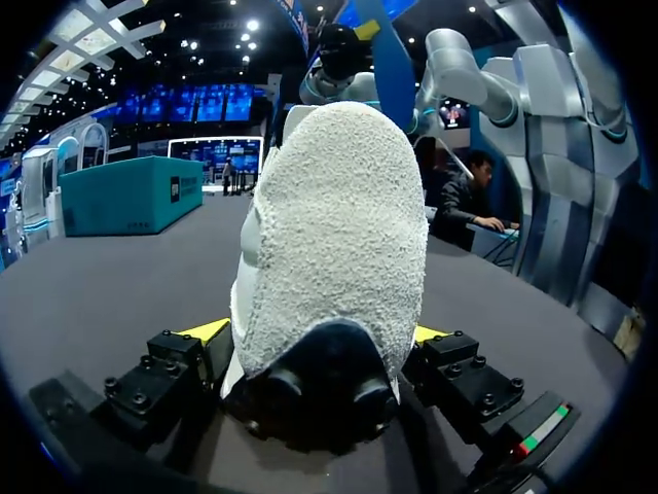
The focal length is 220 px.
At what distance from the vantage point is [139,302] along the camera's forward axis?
0.452 ft

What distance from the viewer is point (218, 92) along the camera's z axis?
4194 millimetres

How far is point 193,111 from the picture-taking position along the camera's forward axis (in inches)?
165.04

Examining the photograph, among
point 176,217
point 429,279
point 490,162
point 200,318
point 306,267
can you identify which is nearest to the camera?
point 306,267

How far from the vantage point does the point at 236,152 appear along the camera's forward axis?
4930mm

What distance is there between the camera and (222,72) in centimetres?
396.4

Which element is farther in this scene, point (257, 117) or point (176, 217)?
point (257, 117)

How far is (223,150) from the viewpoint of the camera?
15.792ft

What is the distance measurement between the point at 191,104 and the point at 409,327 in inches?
257.36

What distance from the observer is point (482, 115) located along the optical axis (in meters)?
0.453

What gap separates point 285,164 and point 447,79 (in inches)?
20.35

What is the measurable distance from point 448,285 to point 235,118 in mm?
6033

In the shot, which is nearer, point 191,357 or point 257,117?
point 191,357

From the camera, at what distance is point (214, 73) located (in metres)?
3.898

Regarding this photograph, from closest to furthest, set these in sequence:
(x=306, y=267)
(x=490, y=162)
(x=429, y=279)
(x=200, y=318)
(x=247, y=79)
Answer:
(x=306, y=267) < (x=200, y=318) < (x=429, y=279) < (x=490, y=162) < (x=247, y=79)

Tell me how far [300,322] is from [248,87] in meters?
6.390

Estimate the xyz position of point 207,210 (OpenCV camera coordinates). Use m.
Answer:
(-0.318, -0.100, 0.539)

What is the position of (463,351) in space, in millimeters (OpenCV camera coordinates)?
(52, 39, 61)

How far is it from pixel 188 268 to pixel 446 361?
25.2 cm

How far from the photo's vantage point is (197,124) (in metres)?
4.369

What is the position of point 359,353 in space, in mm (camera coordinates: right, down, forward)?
(9, 26, 49)

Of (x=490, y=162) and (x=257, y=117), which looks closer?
(x=490, y=162)

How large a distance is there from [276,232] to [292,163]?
20mm
